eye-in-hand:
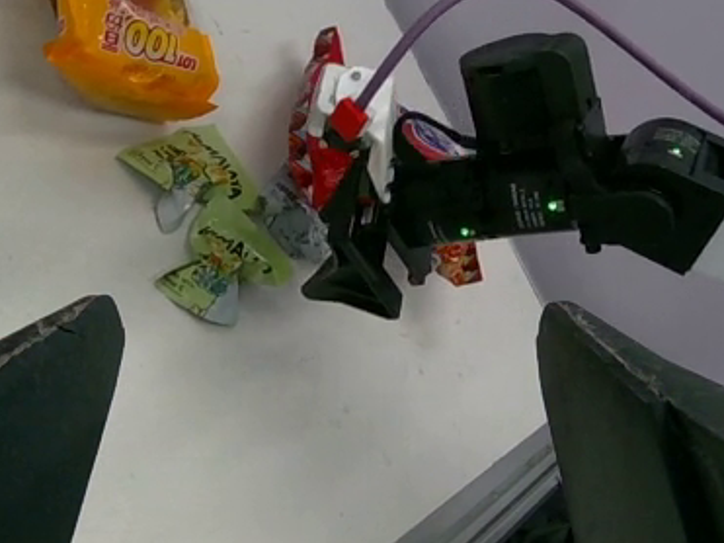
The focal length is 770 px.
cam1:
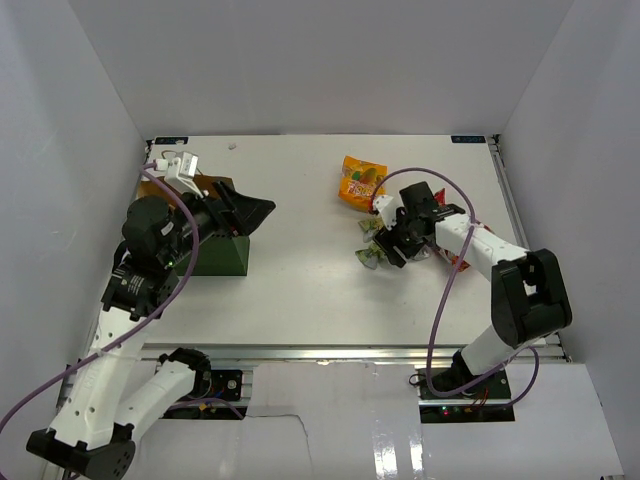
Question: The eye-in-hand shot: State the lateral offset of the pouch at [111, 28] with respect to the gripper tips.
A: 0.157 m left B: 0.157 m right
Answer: A

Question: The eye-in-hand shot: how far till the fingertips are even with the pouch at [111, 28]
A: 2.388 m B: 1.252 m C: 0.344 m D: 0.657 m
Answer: C

